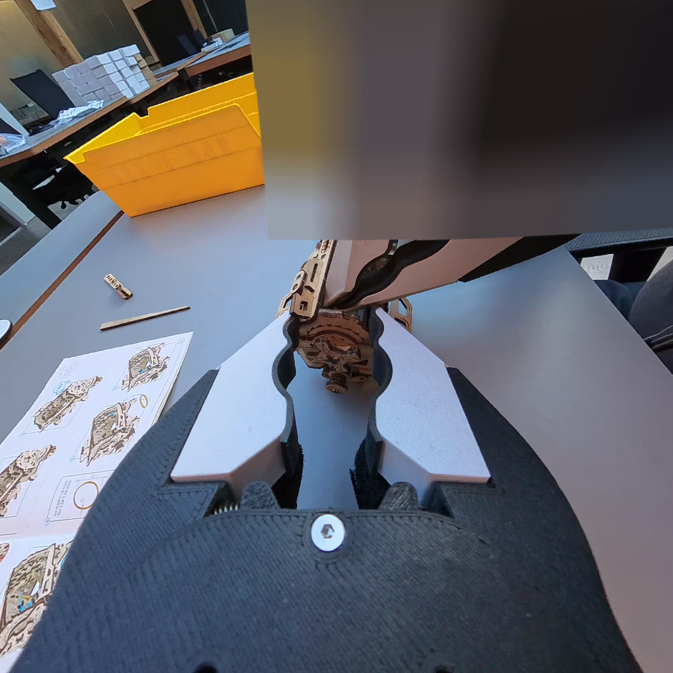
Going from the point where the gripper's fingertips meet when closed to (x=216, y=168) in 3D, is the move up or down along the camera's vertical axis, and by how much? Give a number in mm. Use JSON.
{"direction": "up", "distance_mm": 232}

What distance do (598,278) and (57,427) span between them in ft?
4.471

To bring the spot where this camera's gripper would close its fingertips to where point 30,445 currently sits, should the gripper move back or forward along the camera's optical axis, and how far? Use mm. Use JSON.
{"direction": "forward", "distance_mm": 66}

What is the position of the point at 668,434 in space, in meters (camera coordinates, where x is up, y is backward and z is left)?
(-0.046, -0.133, -0.157)

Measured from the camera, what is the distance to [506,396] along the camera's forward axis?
6.33 inches

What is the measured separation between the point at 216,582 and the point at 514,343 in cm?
19.2

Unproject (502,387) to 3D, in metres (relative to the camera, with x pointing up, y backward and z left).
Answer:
(-0.030, -0.164, -0.097)

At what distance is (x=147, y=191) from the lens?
446 millimetres

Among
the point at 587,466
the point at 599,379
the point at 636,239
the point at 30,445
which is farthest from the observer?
the point at 636,239

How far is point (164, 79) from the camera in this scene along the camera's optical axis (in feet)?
8.852

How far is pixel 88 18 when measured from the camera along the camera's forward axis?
462.5cm

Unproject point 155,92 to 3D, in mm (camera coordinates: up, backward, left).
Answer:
(2350, -2721, 1748)

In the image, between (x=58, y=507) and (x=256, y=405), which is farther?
(x=58, y=507)

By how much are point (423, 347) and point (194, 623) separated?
90 mm

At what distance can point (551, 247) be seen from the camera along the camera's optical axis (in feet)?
0.358

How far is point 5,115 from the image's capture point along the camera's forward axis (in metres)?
3.553

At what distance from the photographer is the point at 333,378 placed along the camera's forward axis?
162mm

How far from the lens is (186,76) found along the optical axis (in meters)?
3.336

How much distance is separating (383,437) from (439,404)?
0.068 feet

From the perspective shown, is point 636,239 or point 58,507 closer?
point 58,507

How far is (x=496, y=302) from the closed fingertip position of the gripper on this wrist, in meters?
0.126

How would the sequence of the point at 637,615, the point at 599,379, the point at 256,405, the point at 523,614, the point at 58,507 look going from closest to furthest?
the point at 523,614
the point at 256,405
the point at 637,615
the point at 599,379
the point at 58,507

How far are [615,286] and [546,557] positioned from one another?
1.387 ft

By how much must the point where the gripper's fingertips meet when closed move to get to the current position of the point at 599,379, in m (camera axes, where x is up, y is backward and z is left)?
(-0.038, -0.002, -0.144)

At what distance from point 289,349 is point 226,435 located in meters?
0.039

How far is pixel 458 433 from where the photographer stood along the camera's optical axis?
7.2 centimetres

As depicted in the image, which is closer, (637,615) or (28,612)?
(637,615)
